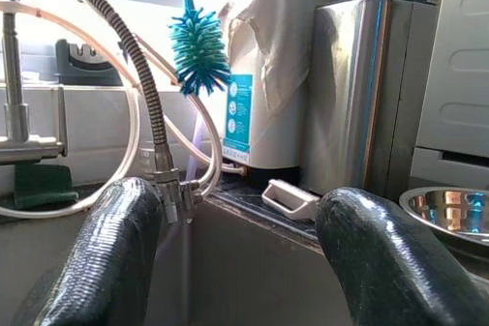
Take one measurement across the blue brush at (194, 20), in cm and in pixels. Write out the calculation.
Actual size ≈ 4.8 cm
Edges: (173, 24), (216, 17)
Size in pixels = √((216 - 173)² + (24 - 17)²) = 44 px
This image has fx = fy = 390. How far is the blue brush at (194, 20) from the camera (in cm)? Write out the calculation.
Depth = focal length · actual size / size in pixels = 390 · 4.8 / 44 = 42.5 cm
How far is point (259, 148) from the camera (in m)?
0.52
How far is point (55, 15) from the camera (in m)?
0.40
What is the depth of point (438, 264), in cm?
6.3
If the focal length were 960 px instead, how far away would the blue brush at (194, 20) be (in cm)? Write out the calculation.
Depth = focal length · actual size / size in pixels = 960 · 4.8 / 44 = 104.7 cm
